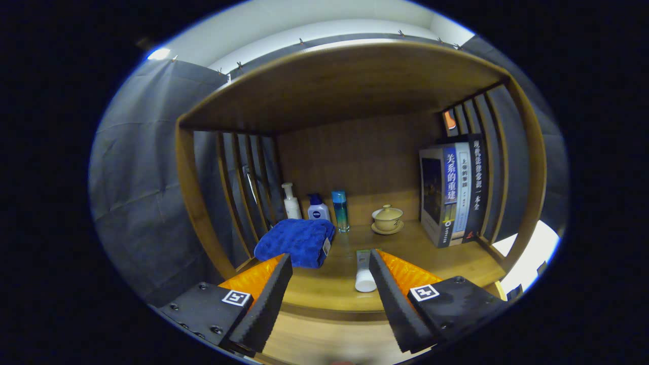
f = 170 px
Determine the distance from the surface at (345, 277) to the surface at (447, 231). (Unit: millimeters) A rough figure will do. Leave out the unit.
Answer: 278
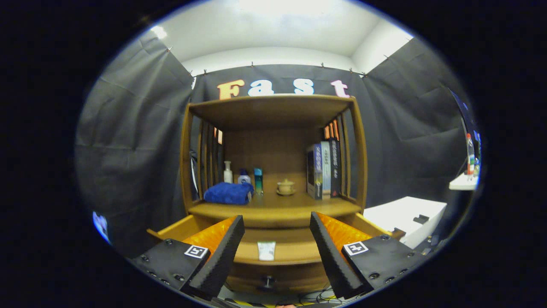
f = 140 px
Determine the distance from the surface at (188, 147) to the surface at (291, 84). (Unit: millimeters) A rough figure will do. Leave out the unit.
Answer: 979
